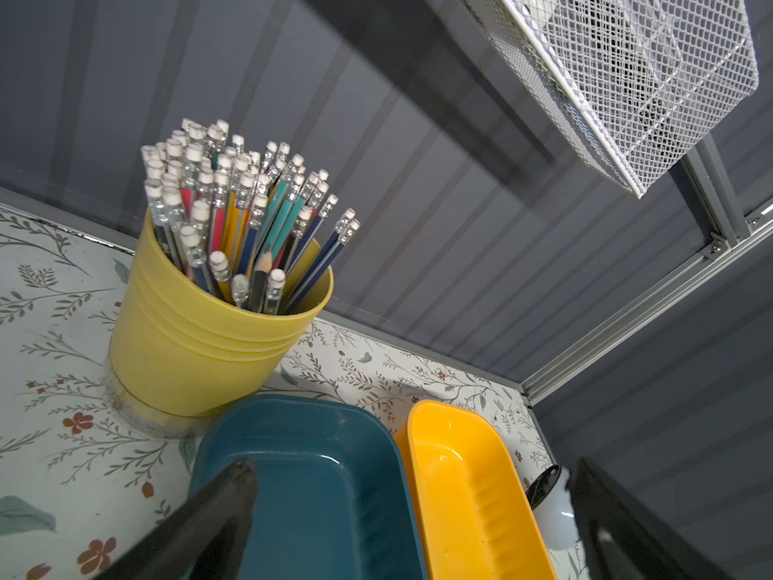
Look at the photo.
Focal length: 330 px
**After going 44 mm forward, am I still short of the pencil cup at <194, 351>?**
Yes.

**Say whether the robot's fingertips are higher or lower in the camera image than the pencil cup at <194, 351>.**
Lower.

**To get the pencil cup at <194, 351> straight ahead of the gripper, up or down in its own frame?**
Down.

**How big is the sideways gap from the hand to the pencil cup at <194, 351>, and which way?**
125 mm to the left.

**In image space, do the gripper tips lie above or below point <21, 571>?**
Above.

